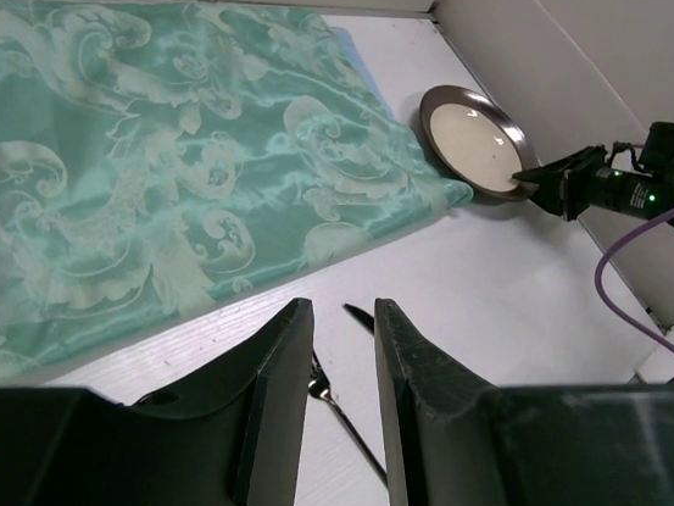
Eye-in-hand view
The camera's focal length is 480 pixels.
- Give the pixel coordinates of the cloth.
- column 150, row 162
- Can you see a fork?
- Yes.
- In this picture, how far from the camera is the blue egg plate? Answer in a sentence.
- I can't find the blue egg plate in this picture.
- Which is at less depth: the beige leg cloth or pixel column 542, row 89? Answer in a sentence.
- I can't see the beige leg cloth here.
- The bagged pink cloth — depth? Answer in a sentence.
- I can't find the bagged pink cloth in this picture.
